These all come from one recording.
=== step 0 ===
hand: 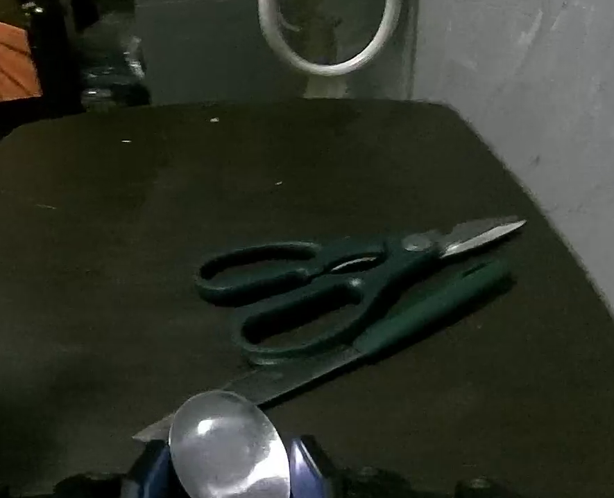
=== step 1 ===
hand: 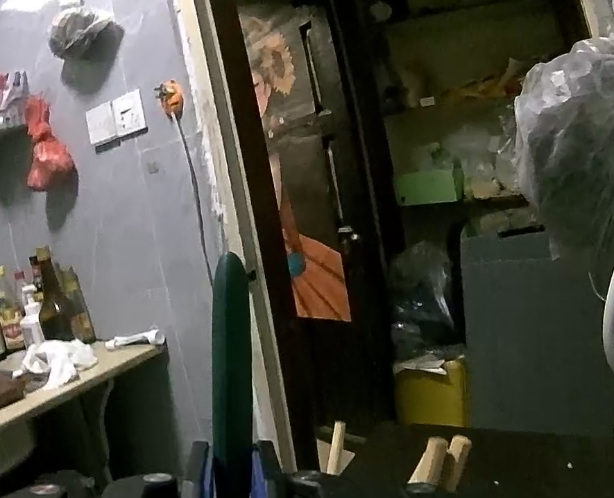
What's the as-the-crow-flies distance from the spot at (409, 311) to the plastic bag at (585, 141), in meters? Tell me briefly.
About 1.325 m, straight-line.
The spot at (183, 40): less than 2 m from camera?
yes
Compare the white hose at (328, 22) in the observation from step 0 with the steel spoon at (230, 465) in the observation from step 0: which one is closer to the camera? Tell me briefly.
Closer: the steel spoon
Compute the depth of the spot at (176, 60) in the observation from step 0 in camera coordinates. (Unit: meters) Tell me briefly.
The camera is 1.085 m from the spot at (176, 60) in the observation from step 0.
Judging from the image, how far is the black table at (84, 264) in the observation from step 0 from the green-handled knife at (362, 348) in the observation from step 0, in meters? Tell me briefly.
About 0.165 m.
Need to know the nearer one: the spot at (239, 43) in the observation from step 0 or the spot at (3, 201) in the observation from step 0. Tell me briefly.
The closer one is the spot at (3, 201) in the observation from step 0.
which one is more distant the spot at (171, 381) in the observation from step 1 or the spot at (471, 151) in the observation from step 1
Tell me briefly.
My answer is the spot at (471, 151) in the observation from step 1.
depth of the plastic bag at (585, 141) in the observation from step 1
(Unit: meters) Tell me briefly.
The depth is 0.514 m.
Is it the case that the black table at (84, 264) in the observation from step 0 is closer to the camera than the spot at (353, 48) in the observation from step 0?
yes
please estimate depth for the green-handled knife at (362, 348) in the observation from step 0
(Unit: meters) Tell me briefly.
I'd say 0.210 m.
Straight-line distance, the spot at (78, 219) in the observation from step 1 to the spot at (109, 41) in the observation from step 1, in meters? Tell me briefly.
That's roughly 0.434 m.
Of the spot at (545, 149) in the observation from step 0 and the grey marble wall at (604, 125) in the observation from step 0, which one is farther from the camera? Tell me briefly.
The spot at (545, 149) in the observation from step 0 lies farther out.
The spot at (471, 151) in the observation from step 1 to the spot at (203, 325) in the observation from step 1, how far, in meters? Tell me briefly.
Close to 1.401 m.
